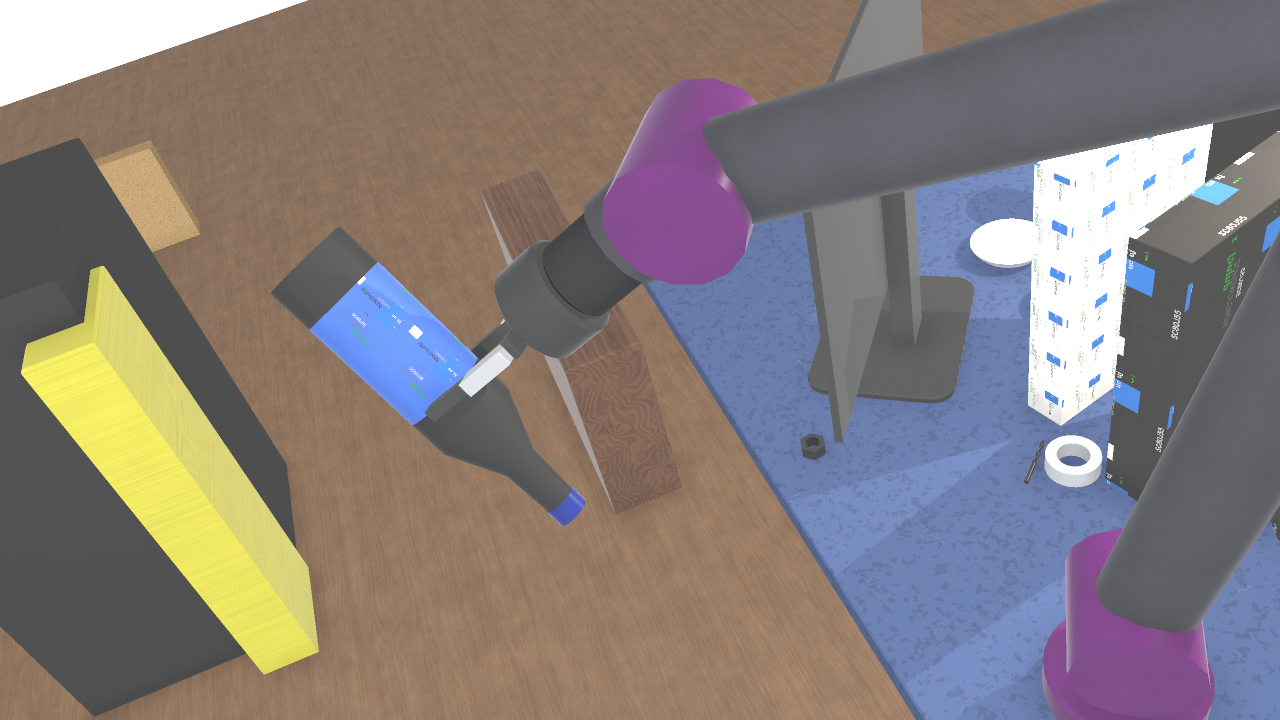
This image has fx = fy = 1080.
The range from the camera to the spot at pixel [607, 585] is 2.06 m.
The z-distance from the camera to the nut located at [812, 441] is 1.20 m.
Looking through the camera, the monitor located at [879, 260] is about 1.17 m away.
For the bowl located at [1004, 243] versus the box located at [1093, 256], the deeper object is the bowl.
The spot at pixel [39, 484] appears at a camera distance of 1.75 m.
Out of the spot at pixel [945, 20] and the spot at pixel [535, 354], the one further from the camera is the spot at pixel [945, 20].
